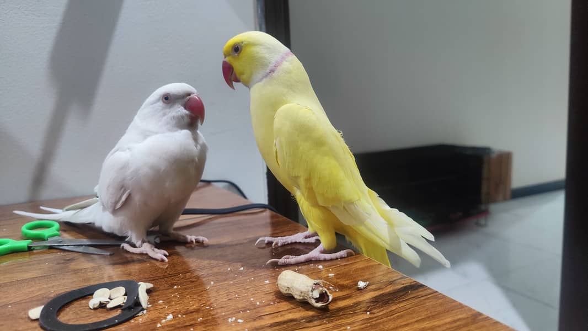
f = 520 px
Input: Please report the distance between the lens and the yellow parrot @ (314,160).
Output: The yellow parrot @ (314,160) sits about 38.4 cm away.
